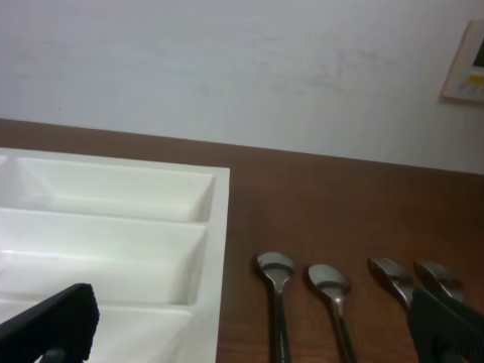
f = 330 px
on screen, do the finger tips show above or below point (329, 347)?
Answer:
above
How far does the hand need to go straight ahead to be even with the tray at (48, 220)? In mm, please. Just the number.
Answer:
196
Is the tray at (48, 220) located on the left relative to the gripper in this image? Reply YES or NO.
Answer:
YES
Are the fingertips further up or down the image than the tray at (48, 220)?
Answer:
down
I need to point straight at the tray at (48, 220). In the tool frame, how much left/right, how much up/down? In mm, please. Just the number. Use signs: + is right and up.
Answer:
(-195, -94)
